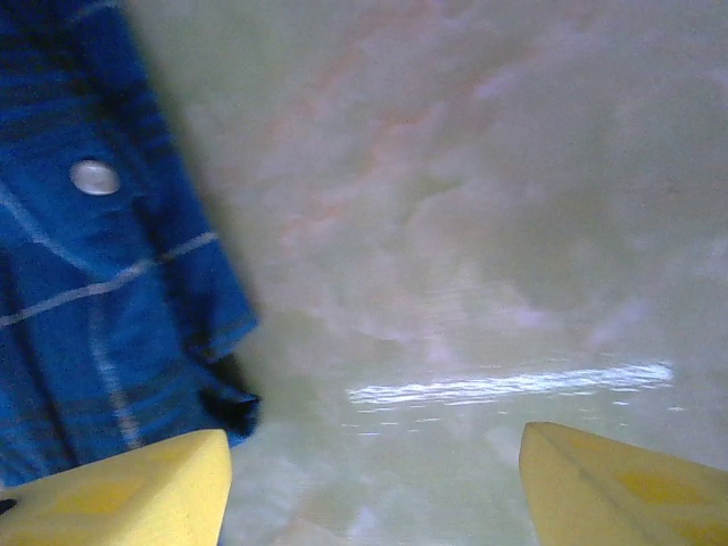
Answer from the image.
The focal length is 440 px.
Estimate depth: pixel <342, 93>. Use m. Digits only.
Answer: 0.164
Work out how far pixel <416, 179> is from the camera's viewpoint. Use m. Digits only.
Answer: 0.161
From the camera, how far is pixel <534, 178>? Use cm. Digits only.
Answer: 14.6
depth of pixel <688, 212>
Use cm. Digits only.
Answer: 13.2
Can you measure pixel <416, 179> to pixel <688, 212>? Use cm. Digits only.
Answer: 8.6
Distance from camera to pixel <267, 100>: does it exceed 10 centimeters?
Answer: Yes
